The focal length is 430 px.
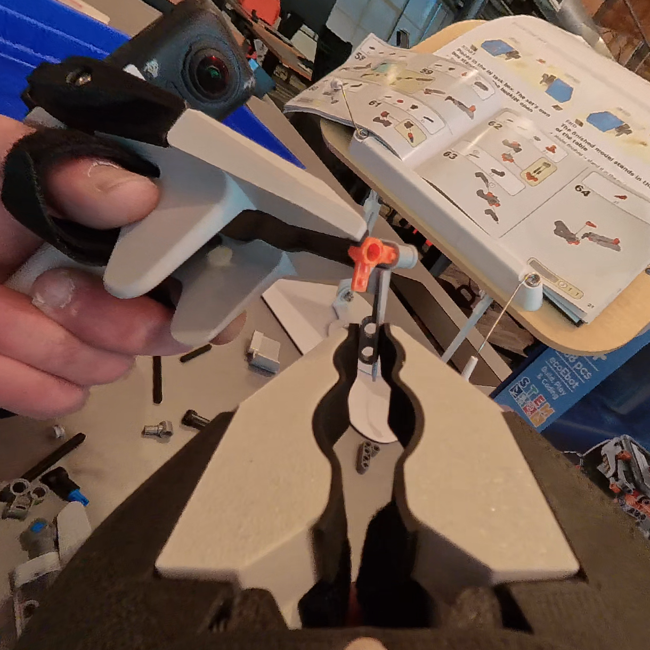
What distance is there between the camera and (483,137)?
14.69 inches

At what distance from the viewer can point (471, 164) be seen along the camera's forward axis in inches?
14.05

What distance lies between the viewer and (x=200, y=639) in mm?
50

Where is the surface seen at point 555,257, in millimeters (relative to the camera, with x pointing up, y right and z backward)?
(50, 176, -314)

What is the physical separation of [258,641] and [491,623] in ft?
0.10

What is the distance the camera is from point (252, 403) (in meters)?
0.10

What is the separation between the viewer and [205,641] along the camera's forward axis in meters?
0.05

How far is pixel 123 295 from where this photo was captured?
13.3 centimetres

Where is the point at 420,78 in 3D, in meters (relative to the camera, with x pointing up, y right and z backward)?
(0.219, 0.090, -0.408)

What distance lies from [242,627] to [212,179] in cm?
11.6

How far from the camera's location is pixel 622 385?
32.2 cm

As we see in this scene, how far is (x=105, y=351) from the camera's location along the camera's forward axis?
171mm

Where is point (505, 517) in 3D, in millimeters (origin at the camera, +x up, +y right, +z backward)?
(-32, 30, -65)

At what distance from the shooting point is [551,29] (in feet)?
1.52
